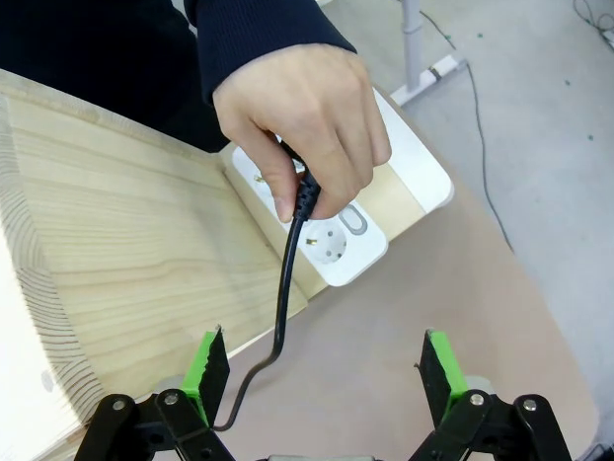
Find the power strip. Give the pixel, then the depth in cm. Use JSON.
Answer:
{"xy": [344, 253], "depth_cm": 32.1}

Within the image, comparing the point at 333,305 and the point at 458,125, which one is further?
the point at 458,125

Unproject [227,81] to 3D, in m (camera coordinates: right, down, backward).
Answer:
(-0.041, -0.077, -0.171)

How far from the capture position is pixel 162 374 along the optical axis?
142mm

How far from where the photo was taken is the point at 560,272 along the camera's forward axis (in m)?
1.11

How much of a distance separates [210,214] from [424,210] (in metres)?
0.20

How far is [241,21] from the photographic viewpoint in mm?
167

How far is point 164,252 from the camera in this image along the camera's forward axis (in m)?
0.21

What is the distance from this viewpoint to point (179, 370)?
0.15 m

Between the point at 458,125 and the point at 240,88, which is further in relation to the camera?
the point at 458,125

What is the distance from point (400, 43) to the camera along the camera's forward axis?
1.37 m

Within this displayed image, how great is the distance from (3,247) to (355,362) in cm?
37.9

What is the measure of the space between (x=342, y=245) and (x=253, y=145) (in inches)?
6.28

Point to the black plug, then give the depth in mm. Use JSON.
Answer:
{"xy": [307, 197], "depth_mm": 200}

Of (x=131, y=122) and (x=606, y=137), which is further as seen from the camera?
(x=606, y=137)

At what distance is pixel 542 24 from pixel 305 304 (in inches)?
65.08

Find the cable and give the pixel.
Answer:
(281, 290)

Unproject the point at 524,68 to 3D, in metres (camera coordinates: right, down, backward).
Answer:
(0.897, -0.676, -1.176)

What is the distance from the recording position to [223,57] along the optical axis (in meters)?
0.17

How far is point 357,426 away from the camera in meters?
0.40
